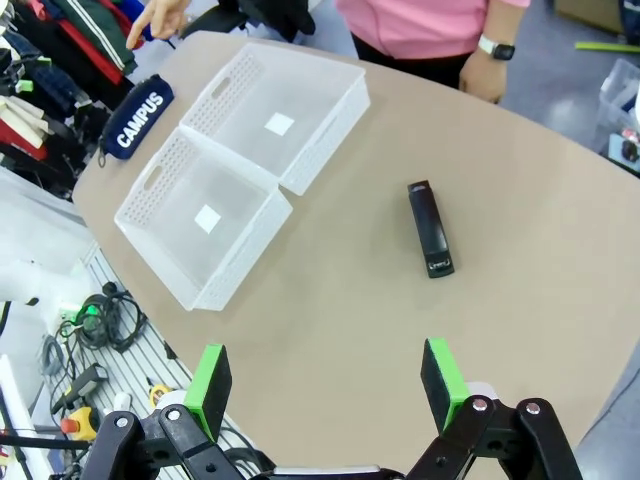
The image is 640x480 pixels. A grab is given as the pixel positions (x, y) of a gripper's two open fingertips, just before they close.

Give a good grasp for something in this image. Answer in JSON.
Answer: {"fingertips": [[411, 237], [449, 225]]}

